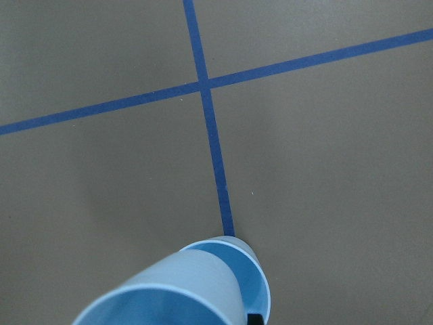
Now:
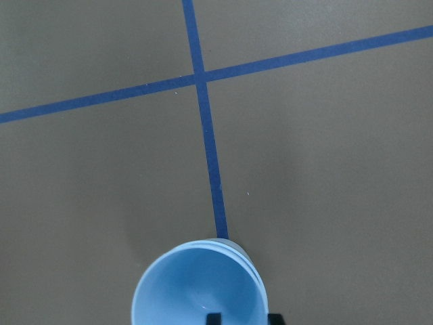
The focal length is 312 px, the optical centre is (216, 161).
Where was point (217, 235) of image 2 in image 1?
[224, 233]
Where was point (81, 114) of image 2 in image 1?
[91, 121]
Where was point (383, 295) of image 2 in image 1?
[380, 285]
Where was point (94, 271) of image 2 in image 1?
[109, 269]
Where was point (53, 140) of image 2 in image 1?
[66, 147]
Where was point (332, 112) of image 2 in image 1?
[330, 115]
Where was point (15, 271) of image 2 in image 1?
[34, 272]
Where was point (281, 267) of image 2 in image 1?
[285, 262]
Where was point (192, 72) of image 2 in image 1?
[196, 80]
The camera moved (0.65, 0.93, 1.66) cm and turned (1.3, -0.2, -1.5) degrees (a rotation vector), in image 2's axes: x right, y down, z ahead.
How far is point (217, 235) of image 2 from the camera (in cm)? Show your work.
In image 1: (224, 233)
Lens distortion: small
Corrected for the turn = (224, 233) rotated by (-1.3, 0.2, 1.5) degrees = (223, 241)
Parallax in x = 223 − 217 = 6 px, too small to triangulate
Depth ≈ 27.8 cm
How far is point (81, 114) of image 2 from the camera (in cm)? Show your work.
In image 1: (91, 121)
Lens distortion: small
Corrected for the turn = (91, 121) rotated by (-1.3, 0.2, 1.5) degrees = (94, 125)
Parallax in x = 94 − 81 = 13 px
Pixels from centre = 94 − 216 = -122 px
Depth = (focal length × move right − pixels from centre × move ahead) ÷ parallax = (312 × 0.65 − (-122) × 1.66) ÷ 13 = (202.8 − (-202.52)) ÷ 13 = 405.32 ÷ 13 = 31.2 cm
